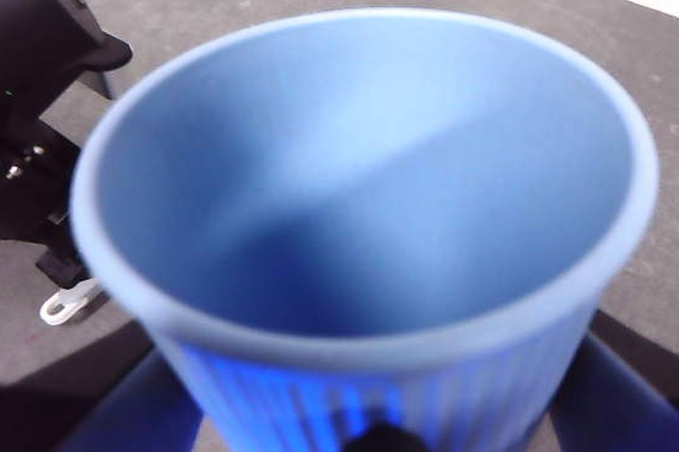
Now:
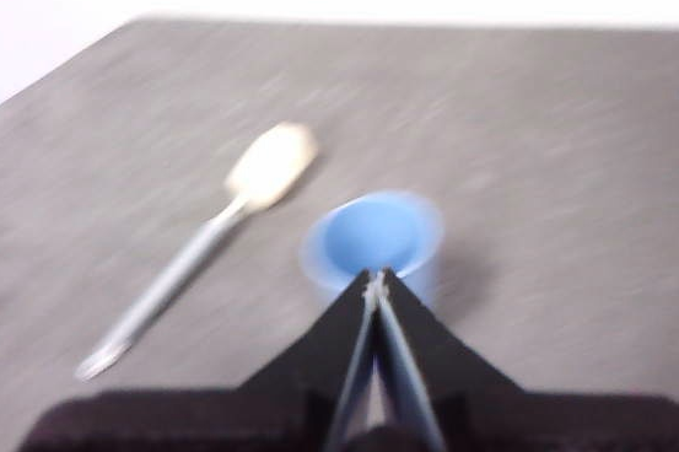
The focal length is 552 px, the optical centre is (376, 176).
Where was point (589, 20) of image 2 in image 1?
out of view
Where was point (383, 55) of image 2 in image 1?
out of view
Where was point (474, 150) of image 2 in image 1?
hidden
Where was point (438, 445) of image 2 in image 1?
on the gripper
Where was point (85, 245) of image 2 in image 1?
hidden
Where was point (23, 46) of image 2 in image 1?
out of view
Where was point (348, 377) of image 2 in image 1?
on the gripper
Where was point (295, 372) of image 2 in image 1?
on the gripper
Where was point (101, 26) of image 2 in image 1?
out of view
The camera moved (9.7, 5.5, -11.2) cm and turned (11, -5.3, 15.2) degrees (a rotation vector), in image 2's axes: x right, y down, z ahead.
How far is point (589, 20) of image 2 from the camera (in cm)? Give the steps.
Match in image 1: out of view, so can't triangulate
Depth by eye ~ 73.9 cm
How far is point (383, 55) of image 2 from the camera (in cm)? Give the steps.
Match in image 1: out of view, so can't triangulate
Depth by eye ~ 77.7 cm
